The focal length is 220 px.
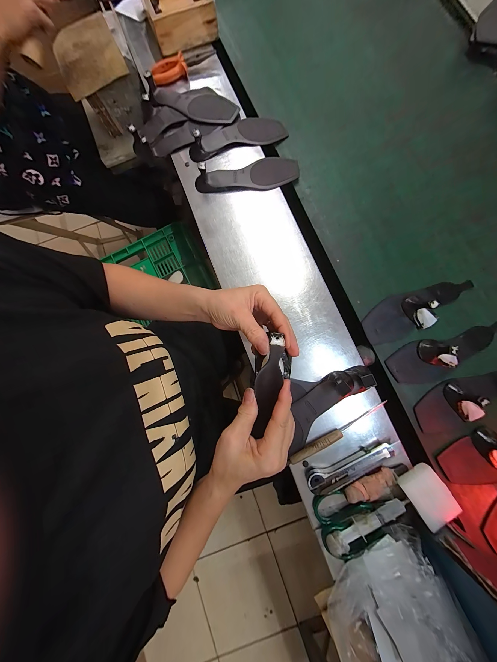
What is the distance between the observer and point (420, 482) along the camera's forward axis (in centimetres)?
33.7

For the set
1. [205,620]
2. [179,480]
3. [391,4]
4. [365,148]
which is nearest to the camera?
[179,480]

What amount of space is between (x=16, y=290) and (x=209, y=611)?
5.911 ft

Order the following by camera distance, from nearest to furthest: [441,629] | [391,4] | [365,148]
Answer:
[441,629] < [365,148] < [391,4]

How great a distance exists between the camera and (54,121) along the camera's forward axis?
2.065 ft

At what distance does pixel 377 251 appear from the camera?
1.513 ft

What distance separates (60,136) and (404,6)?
1001 mm

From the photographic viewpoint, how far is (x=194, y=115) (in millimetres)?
496

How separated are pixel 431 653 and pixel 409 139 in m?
0.891

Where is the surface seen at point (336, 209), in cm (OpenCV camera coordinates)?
(19.6, -26.9, 47.9)

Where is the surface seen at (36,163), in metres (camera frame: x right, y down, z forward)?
(-0.612, -0.484, 0.622)

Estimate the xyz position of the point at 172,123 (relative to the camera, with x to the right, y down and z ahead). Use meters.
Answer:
(-0.177, -0.487, 0.505)

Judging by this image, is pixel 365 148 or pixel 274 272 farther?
pixel 365 148

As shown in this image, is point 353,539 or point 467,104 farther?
point 467,104

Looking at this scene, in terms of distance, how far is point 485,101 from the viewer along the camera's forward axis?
501 mm

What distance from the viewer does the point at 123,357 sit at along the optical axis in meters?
0.223

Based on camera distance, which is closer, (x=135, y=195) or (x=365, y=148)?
(x=365, y=148)

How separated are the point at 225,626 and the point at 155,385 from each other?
1702mm

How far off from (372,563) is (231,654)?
1.600 m

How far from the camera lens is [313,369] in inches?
15.88

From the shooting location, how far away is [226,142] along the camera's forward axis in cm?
48.4

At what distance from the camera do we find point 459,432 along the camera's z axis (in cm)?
38.9

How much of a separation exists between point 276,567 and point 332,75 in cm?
192.2
